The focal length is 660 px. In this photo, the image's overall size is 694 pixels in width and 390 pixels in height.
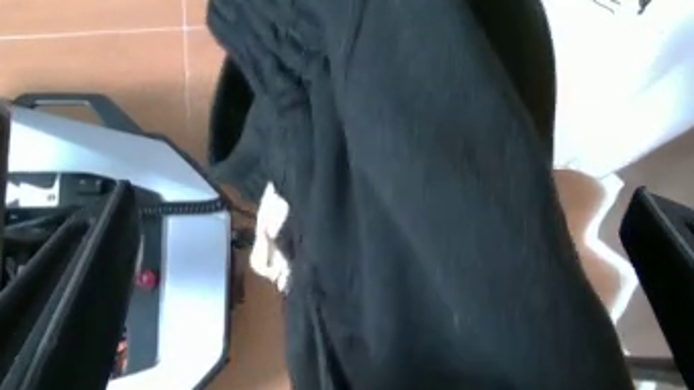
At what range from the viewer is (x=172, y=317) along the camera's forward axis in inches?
37.90

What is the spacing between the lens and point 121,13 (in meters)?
1.27

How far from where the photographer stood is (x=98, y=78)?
1241 mm

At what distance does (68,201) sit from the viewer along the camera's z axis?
1.01 meters

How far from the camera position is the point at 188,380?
94.6 cm

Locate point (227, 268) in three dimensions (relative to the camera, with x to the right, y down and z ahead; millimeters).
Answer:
(-181, 111, 979)

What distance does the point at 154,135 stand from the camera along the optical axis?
1035mm

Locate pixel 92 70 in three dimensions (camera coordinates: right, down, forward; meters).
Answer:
(-0.481, -0.235, 1.242)

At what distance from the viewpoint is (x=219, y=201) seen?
0.99 meters

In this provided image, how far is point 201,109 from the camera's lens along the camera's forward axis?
4.091 feet

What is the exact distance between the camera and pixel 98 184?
1015mm
